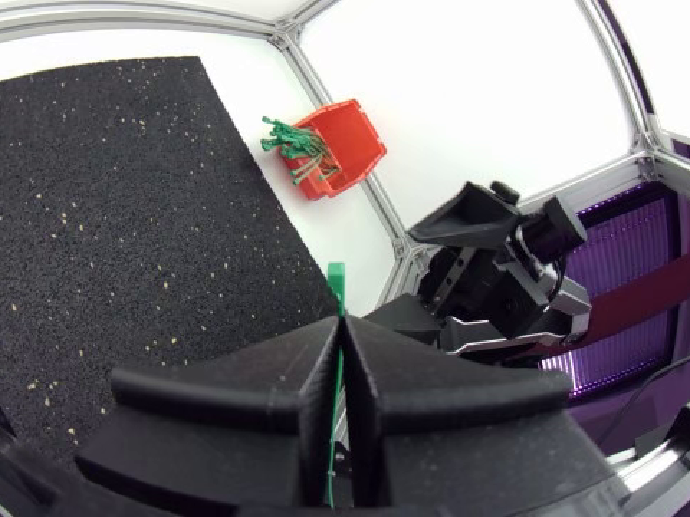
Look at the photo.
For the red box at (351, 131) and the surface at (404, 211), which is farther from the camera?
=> The surface at (404, 211).
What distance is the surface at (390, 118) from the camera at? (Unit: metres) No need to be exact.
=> 0.76 metres.
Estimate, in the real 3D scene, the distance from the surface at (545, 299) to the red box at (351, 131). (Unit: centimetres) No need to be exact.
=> 57 centimetres.
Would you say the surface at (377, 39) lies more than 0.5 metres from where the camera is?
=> Yes.
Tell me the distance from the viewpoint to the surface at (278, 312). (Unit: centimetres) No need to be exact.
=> 44 centimetres.
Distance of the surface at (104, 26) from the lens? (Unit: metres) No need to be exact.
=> 0.28 metres.
